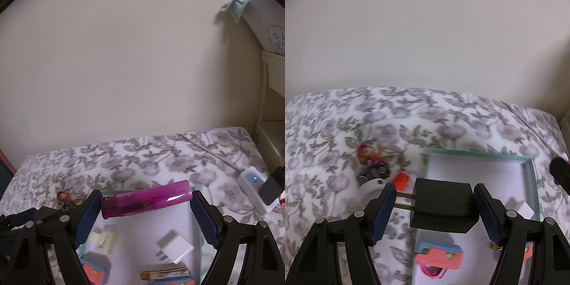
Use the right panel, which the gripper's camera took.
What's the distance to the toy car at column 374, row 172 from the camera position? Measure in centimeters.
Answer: 24.8
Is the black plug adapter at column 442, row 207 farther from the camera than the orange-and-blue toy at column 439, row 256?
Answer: no
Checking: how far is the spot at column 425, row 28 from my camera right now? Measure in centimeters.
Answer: 30.3
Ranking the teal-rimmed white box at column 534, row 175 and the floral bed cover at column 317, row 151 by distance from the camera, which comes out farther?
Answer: floral bed cover
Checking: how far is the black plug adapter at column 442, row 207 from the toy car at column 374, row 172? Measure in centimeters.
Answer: 18.4
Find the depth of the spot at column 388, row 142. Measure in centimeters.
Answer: 32.8
